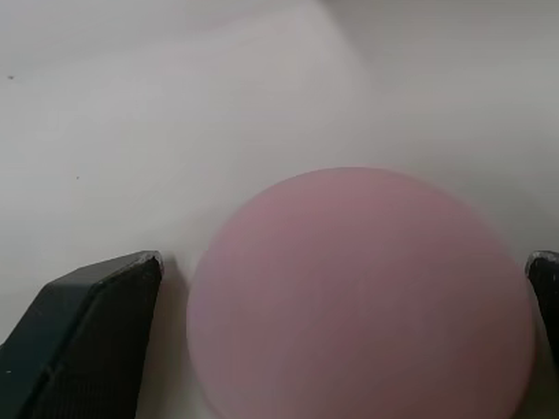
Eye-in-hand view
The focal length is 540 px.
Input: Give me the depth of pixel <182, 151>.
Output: Approx. 0.128 metres
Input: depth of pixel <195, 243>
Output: Approx. 0.111 metres
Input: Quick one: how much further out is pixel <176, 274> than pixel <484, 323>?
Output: Approx. 0.029 metres
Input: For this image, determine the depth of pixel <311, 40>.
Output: Approx. 0.148 metres
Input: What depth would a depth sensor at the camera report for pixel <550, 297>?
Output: Approx. 0.087 metres
